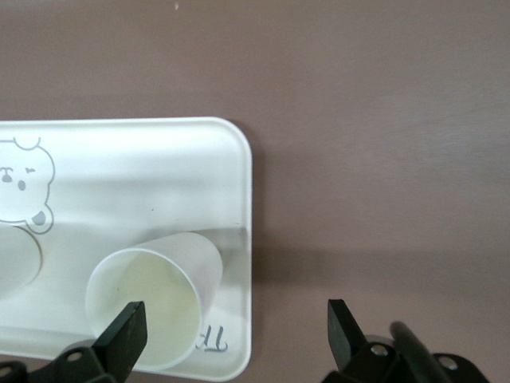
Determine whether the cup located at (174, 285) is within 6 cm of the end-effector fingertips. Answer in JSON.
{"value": false}
